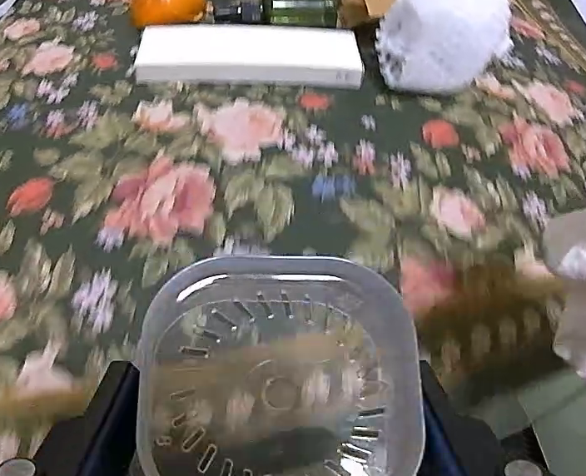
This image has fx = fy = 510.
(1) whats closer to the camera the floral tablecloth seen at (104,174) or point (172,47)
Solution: The floral tablecloth seen at (104,174) is in front.
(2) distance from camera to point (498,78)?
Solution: Around 14.4 inches.
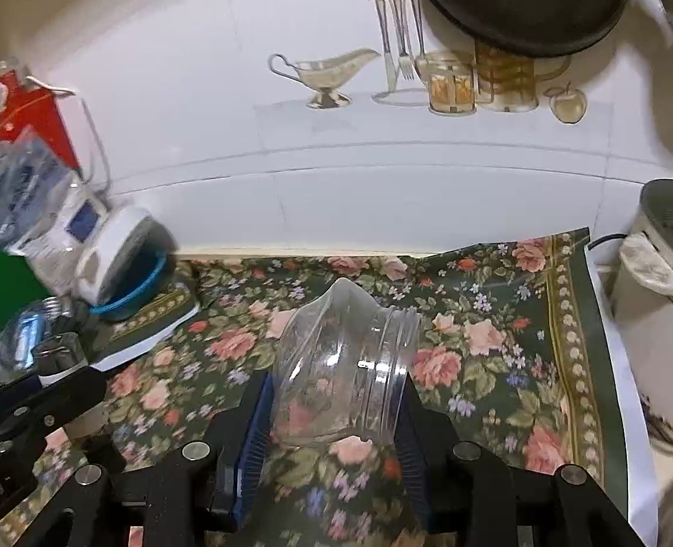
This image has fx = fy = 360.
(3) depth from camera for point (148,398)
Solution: That's 15.1 inches.
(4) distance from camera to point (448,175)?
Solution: 16.2 inches or so.
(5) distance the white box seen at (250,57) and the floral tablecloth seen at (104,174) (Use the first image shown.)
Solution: 4.7 inches
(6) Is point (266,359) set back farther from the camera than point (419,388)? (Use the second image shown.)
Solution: yes
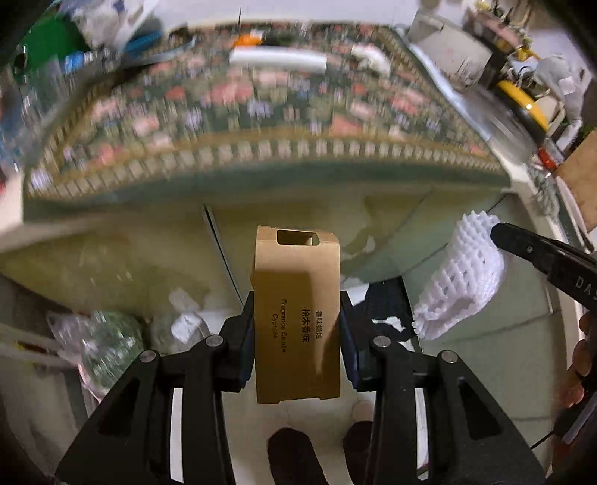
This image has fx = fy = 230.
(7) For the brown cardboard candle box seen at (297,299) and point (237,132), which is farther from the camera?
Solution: Point (237,132) is deeper.
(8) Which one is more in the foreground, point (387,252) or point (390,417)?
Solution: Point (390,417) sits closer.
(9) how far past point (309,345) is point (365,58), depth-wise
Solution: Just about 8.4 inches.
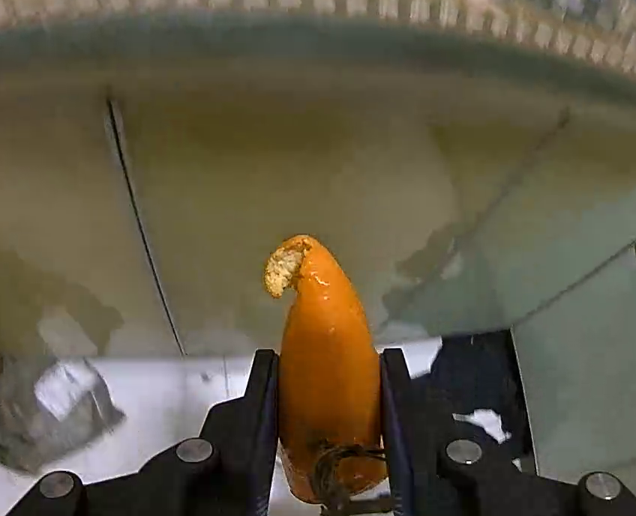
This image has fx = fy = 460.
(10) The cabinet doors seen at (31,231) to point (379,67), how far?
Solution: About 12.2 inches, straight-line.
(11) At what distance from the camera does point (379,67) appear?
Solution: 8.5 inches or so.
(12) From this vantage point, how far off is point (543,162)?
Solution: 13.4 inches or so.
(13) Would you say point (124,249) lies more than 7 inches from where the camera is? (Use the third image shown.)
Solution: yes
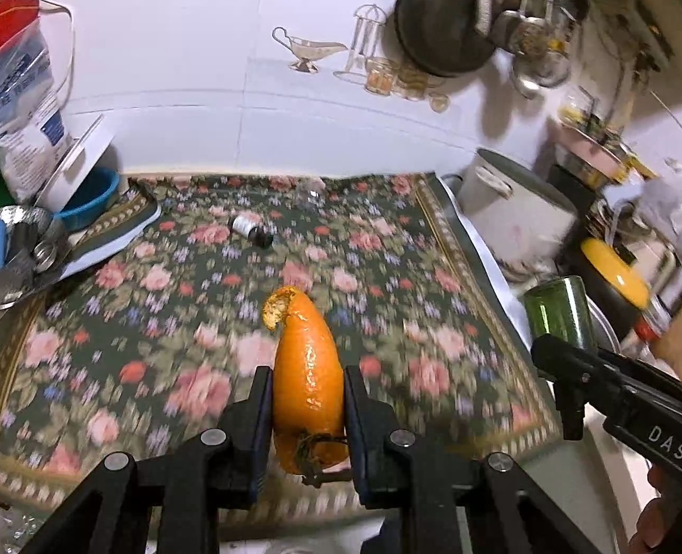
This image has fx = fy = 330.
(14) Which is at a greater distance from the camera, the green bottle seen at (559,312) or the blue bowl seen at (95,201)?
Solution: Farther: the blue bowl
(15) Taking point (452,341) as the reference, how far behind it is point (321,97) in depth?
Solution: Something like 3.3 inches.
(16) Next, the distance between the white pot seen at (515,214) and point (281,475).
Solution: Roughly 19.7 inches.
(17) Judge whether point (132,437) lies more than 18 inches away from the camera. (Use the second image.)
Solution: no
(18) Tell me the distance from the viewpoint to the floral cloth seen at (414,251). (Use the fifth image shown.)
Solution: The floral cloth seen at (414,251) sits about 21.8 inches away.
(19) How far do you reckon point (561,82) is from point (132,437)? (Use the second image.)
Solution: It's about 24.6 inches.
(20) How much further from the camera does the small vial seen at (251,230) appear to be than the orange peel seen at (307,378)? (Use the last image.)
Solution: Around 13.8 inches deeper.
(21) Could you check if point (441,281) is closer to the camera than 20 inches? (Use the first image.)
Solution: yes
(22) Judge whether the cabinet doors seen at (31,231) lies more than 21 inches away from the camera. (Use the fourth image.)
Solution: no
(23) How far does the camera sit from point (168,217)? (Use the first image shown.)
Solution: Approximately 9.7 inches.
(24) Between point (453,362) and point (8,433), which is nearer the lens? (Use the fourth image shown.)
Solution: It looks like point (8,433) is nearer.
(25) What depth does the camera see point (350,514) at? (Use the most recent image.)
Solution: Estimated at 8.5 inches.
